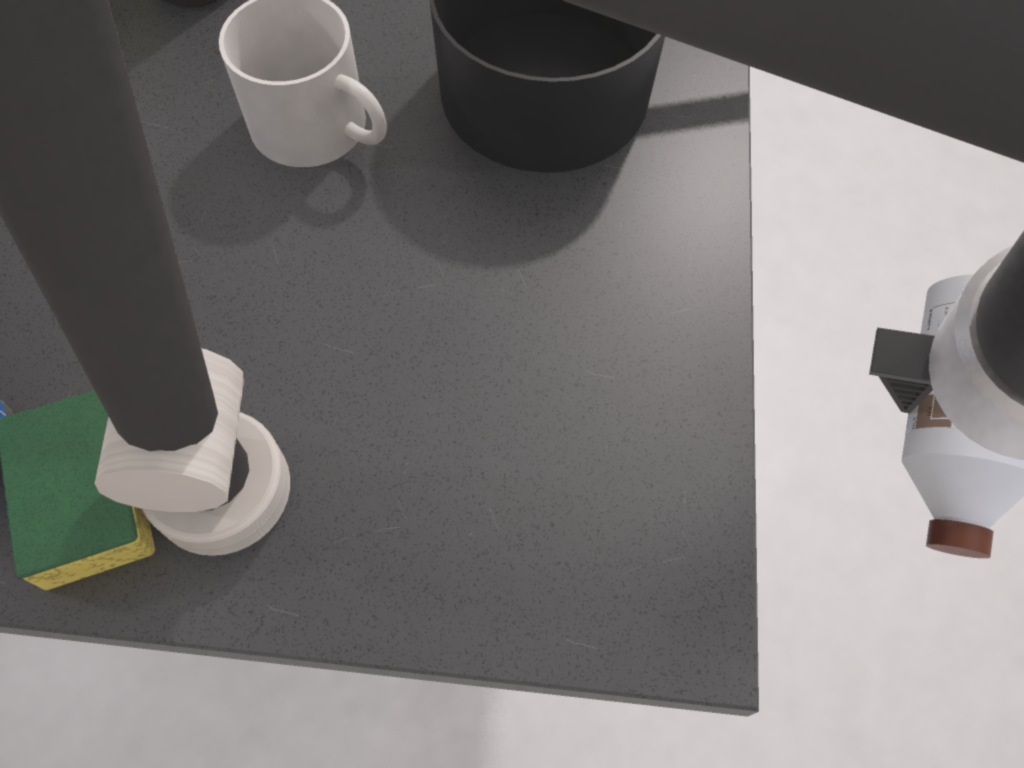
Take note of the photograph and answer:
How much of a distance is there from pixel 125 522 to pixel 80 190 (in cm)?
30.3

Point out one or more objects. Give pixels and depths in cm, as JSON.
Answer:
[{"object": "sponge", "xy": [64, 495], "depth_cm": 52.4}]

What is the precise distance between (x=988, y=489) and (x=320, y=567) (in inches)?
14.51

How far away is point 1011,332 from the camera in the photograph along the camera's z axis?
30.7 cm

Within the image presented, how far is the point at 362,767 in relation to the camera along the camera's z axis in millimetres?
1242

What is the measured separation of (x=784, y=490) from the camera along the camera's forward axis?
4.680 feet

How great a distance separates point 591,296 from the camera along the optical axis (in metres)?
0.630

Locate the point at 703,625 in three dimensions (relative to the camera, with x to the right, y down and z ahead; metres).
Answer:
(0.113, 0.142, 0.531)

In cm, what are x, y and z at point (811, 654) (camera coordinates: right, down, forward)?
(43.7, 39.5, 131.6)

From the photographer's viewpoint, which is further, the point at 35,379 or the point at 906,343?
the point at 35,379

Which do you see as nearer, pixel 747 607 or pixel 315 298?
pixel 747 607

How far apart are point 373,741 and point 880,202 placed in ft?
4.210

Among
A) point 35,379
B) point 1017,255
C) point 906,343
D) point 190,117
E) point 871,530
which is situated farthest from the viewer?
point 871,530

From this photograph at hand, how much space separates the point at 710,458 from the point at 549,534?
116 mm

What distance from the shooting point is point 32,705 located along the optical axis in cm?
127.2

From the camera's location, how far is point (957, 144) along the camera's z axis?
1.741 meters

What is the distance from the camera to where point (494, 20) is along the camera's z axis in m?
0.737

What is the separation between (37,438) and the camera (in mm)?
540
